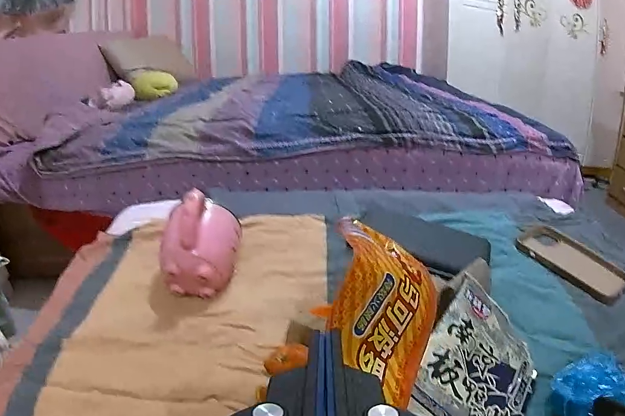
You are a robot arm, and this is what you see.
<question>How far into the scene is the blue plastic bag at (596, 376), counting from the camera?</question>
<answer>7.6 inches</answer>
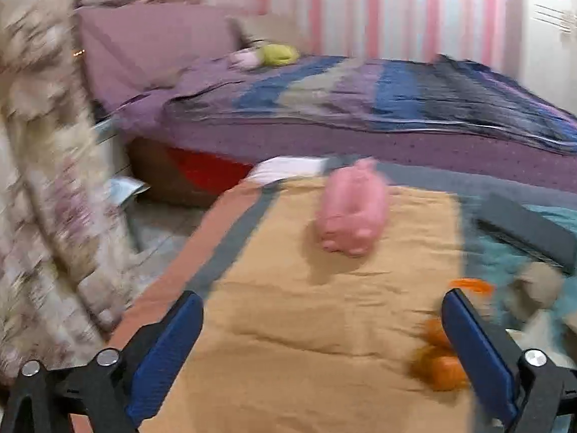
<question>How far into the scene is the pink plush toy at (352, 214), counting from the camera?</question>
<answer>11.6 inches</answer>
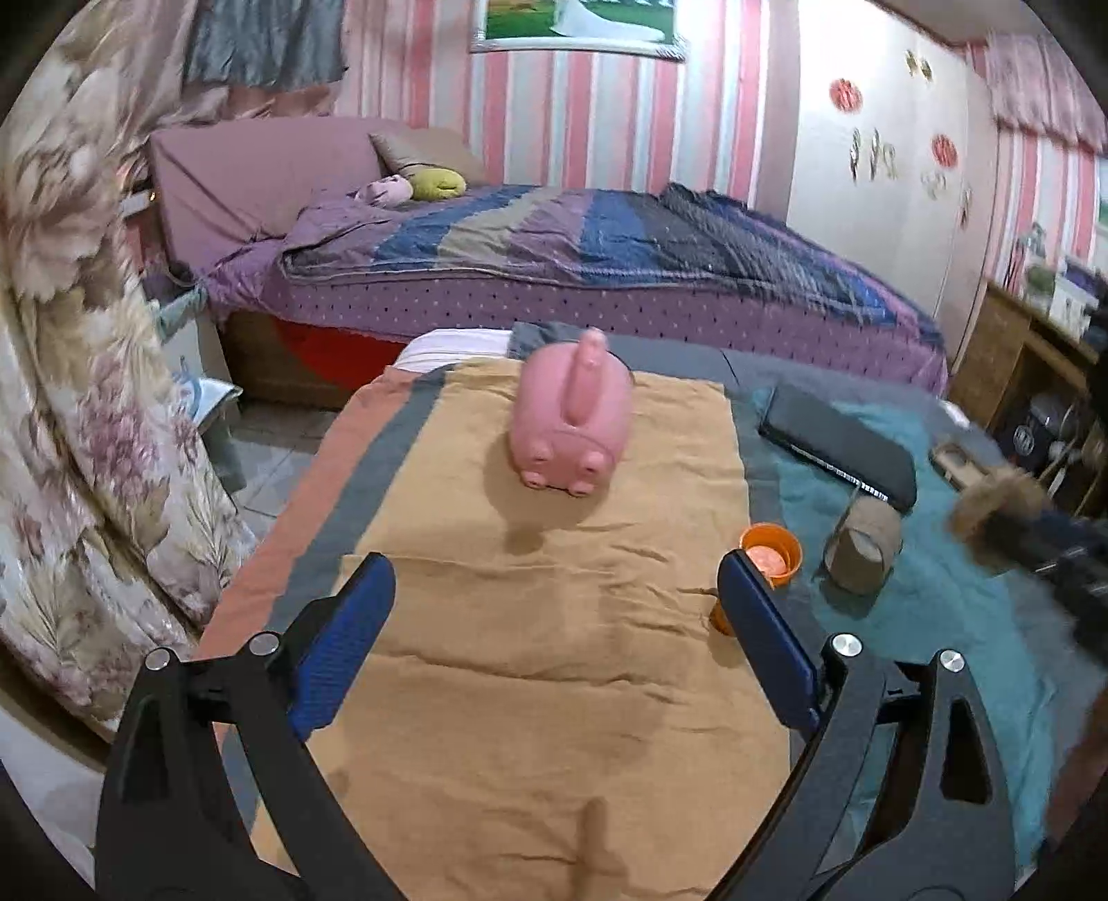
<question>How far into the scene is the pink piggy bank, counting from the camera?</question>
<answer>9.0 inches</answer>
